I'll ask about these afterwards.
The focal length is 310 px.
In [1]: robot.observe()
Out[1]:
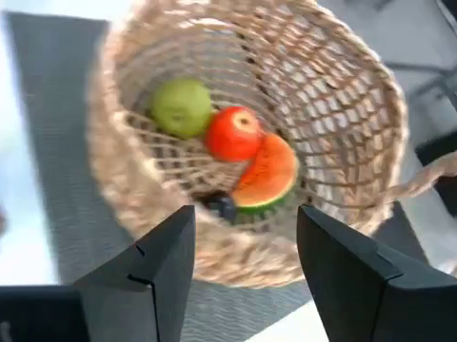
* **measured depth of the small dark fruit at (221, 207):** 14.7 inches
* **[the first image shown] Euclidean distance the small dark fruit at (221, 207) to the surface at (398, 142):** 7.9 inches
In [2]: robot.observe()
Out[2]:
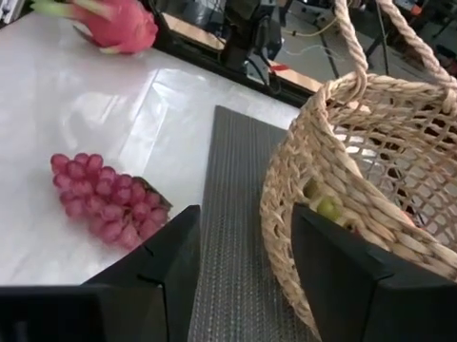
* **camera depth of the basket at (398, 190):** 19.1 inches
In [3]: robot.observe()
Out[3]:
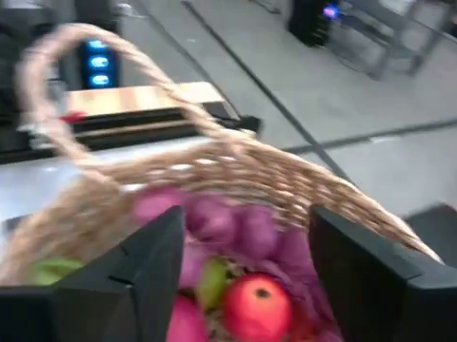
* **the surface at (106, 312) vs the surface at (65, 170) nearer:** the surface at (106, 312)
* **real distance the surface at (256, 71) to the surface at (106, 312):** 108.6 inches
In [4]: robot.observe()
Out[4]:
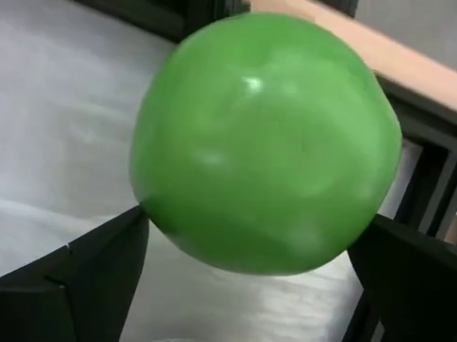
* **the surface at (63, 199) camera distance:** 5.8 inches
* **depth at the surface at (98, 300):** 2.8 inches
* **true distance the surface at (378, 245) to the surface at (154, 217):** 2.5 inches
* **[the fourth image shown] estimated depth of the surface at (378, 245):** 3.4 inches
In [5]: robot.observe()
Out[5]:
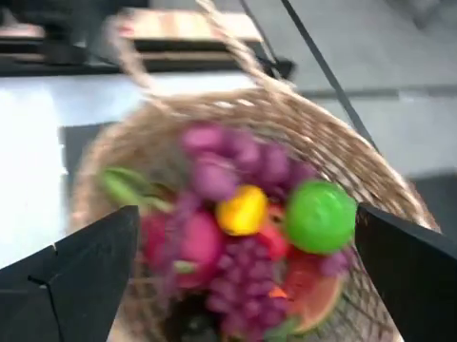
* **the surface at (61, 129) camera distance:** 18.4 inches
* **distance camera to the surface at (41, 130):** 18.1 inches
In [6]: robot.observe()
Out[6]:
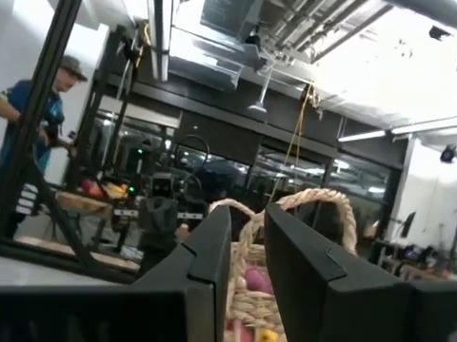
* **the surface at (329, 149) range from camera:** 176.0 inches
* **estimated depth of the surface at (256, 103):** 170.9 inches
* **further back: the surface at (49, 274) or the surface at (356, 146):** the surface at (356, 146)
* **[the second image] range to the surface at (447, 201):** 16.9 inches
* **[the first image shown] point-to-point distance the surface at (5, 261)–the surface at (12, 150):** 4.6 inches
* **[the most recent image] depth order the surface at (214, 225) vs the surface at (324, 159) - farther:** the surface at (324, 159)
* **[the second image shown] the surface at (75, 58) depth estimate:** 19.0 inches
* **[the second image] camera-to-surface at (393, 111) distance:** 15.3 inches
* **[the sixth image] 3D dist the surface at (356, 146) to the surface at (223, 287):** 190.7 inches
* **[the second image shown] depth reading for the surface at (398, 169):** 18.5 inches
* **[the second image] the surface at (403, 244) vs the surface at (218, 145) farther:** the surface at (218, 145)
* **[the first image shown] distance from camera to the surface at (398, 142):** 10.7 inches
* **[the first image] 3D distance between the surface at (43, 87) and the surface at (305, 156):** 13.8 inches
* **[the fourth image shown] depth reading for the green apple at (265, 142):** 2.9 inches
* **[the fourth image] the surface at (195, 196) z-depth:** 3.1 inches
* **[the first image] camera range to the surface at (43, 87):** 14.8 inches
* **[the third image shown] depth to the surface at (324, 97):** 99.2 inches
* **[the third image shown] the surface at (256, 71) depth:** 104.4 inches
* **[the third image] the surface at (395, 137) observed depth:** 88.3 inches
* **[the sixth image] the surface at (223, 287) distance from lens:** 3.0 inches
